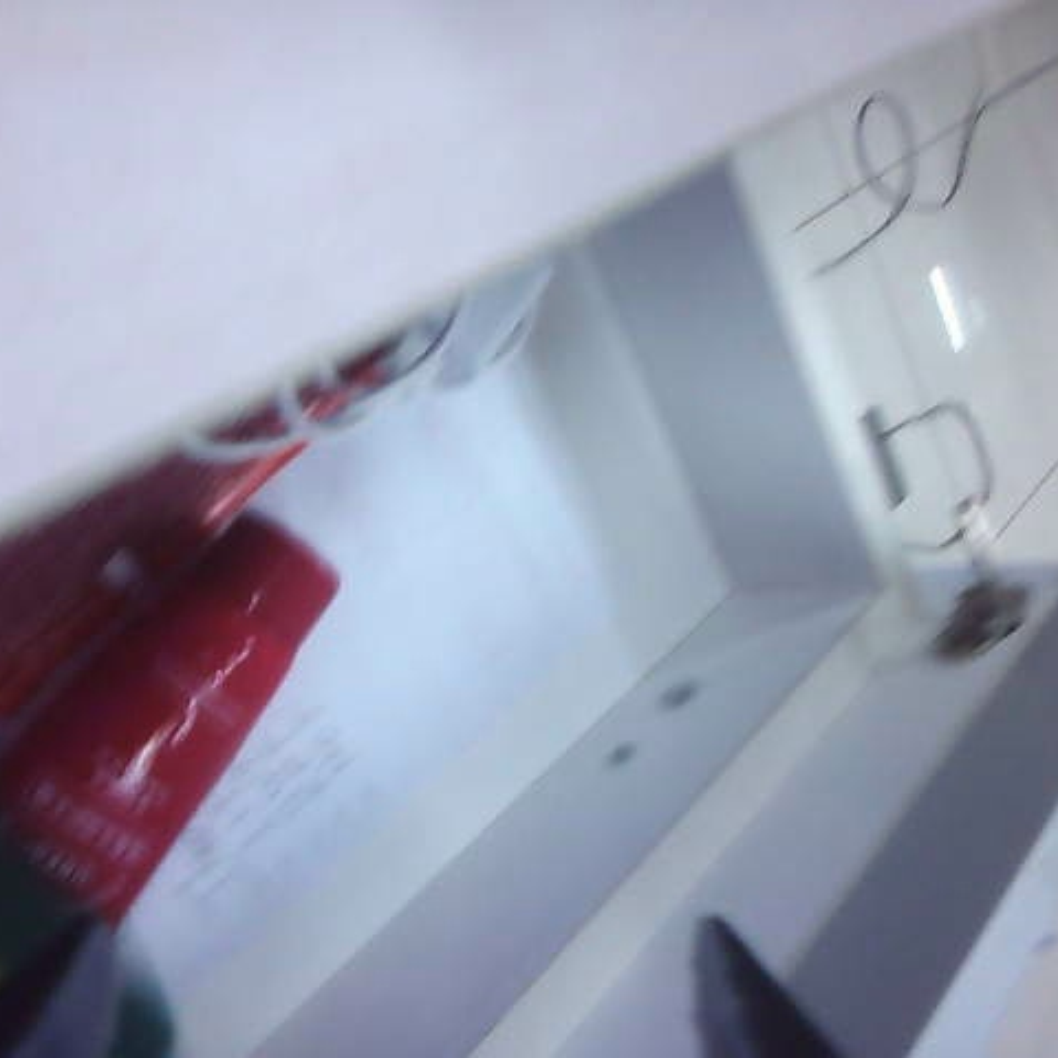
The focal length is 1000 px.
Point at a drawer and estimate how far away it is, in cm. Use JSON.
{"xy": [699, 726], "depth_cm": 31.7}
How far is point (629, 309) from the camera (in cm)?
34.7
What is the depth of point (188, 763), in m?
0.230
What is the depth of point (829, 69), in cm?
14.9
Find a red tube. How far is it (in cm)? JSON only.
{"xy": [157, 717], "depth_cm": 22.4}
